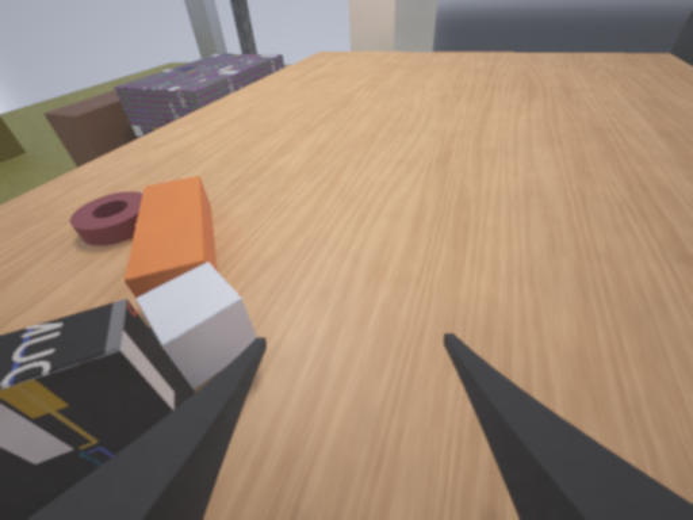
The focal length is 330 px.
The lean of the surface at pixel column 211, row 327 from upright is 1 degree.
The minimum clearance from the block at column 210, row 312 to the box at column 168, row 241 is 0.015 m.
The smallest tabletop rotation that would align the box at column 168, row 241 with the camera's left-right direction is 70 degrees.
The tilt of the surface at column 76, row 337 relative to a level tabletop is 0 degrees.
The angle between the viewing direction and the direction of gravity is 49 degrees.
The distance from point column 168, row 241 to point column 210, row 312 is 0.098 m.
